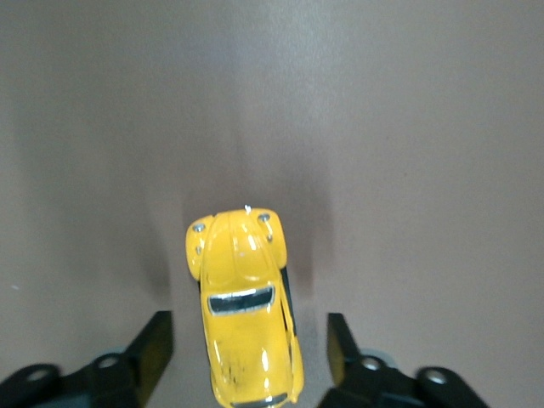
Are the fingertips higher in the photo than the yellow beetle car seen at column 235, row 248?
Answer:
No.
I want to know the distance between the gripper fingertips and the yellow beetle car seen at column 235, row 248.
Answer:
4.2 cm.
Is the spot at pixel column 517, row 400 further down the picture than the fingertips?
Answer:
Yes.
